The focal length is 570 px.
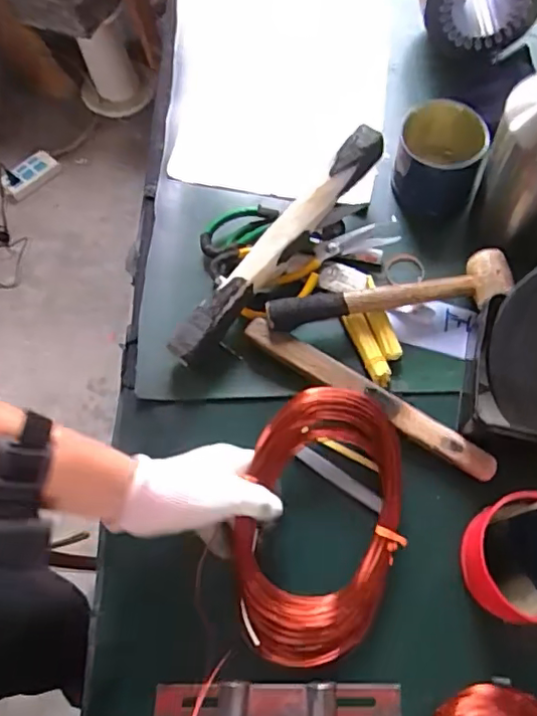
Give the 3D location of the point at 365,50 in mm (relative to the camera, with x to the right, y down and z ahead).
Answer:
(225, -688, 1287)

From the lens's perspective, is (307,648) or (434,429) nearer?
(307,648)

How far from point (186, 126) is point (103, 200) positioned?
346mm

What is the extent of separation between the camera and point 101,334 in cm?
160.2

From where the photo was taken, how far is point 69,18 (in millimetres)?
1546

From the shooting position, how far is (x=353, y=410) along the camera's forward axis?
0.53 metres

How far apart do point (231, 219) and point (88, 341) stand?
1027 millimetres

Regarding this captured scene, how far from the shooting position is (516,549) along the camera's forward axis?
46.5cm

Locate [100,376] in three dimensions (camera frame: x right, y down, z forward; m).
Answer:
(-0.431, 0.053, 1.554)

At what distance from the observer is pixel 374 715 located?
0.44m

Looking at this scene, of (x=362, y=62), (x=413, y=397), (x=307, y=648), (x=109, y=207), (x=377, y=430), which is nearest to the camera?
(x=307, y=648)

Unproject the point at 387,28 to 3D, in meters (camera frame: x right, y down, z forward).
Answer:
(0.248, -0.667, 1.160)

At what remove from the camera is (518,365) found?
1.761ft

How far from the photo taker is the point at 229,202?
69.6 centimetres

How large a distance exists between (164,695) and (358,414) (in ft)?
0.93

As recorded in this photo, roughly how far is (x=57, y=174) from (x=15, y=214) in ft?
0.58

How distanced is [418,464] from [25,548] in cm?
34.9

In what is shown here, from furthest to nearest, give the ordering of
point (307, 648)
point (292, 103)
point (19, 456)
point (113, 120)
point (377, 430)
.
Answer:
1. point (113, 120)
2. point (292, 103)
3. point (377, 430)
4. point (307, 648)
5. point (19, 456)

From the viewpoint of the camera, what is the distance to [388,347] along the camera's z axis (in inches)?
23.26

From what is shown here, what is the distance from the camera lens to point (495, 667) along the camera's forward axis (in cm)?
46.9

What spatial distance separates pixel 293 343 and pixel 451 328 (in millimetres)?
177

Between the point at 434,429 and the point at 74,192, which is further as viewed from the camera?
the point at 74,192

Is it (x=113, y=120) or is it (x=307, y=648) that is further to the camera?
(x=113, y=120)
